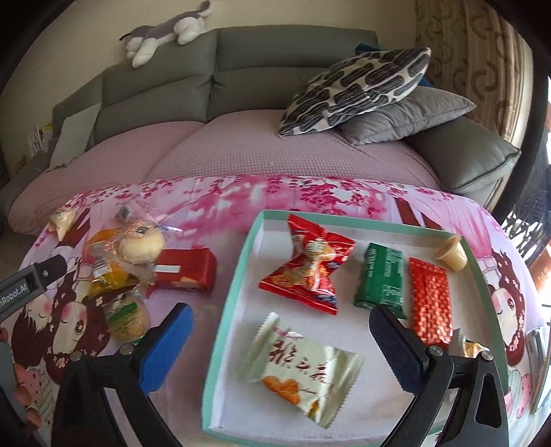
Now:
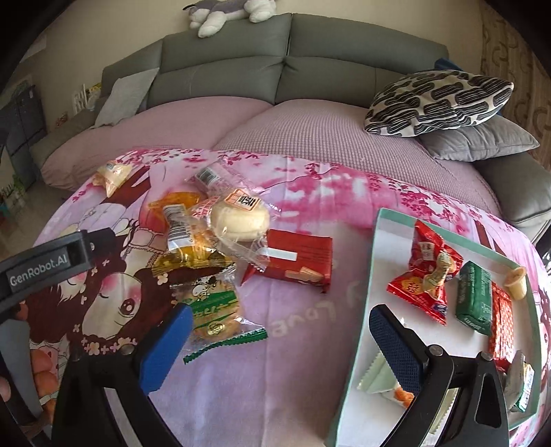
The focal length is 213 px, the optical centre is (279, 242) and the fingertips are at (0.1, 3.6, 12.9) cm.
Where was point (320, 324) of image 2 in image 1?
[204, 324]
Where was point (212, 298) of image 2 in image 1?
[123, 310]
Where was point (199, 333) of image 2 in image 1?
[115, 336]
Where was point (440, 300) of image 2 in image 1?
[318, 289]
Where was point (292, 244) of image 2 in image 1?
[178, 259]
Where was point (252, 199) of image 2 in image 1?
[146, 227]
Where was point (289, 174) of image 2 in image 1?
[194, 195]
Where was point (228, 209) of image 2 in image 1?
[125, 240]
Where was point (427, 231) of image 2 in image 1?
[303, 224]
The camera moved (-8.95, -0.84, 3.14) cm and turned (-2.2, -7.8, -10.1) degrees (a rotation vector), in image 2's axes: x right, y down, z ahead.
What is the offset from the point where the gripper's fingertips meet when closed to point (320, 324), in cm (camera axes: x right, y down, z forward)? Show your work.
Match in image 1: (204, 324)
Lens distortion: too large to triangulate
Depth by eye ≈ 16.0 cm
Right of the camera ≈ 3.3 cm
Down from the camera ≈ 6.6 cm
Offset = (right, down, depth) - fingertips = (3.3, 6.6, 16.0) - (0.1, 3.6, 12.9) = (3.2, 3.0, 3.1) cm
Between the fingers? no
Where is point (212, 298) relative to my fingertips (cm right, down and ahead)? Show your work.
Match in image 1: (123, 310)
Lens distortion: too large to triangulate
Depth by eye ≈ 15.4 cm
Right of the camera ≈ -5.2 cm
Down from the camera ≈ 4.3 cm
Offset = (right, down, depth) - fingertips = (-5.2, 4.3, 15.4) - (0.1, 3.6, 12.9) = (-5.3, 0.7, 2.5) cm
Between the fingers? no
